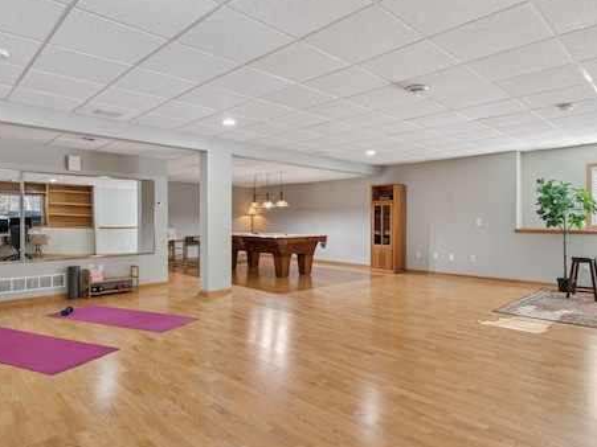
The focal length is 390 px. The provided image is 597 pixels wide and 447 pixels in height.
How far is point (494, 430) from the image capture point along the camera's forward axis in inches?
85.4

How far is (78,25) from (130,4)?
510mm

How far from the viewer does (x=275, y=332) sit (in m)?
4.08

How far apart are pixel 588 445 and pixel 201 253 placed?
16.7 ft

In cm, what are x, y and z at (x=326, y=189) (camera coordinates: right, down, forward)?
(78, -95, 1107)

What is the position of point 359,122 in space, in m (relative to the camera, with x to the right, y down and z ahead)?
(0.80, -1.34, 5.19)

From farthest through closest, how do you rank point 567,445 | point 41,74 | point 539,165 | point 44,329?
point 539,165 > point 44,329 > point 41,74 > point 567,445

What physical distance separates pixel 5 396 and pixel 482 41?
13.7 feet

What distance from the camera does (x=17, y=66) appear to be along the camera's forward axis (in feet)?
10.4

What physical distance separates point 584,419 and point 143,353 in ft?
10.6

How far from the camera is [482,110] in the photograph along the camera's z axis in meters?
4.67

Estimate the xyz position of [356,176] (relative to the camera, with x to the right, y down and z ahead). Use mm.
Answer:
(1479, -1196, 9989)

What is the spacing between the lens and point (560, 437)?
211 centimetres

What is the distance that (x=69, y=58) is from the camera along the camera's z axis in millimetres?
3058

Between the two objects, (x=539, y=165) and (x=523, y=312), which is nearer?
(x=523, y=312)

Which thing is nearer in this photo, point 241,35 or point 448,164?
point 241,35

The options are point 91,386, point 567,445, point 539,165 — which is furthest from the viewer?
point 539,165

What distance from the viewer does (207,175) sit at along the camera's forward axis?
597 cm

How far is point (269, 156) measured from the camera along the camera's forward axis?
6859mm

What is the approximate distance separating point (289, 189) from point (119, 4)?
32.4 feet

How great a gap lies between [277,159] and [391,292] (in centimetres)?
306

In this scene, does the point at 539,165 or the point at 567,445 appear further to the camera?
the point at 539,165

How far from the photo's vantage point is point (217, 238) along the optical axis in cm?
607
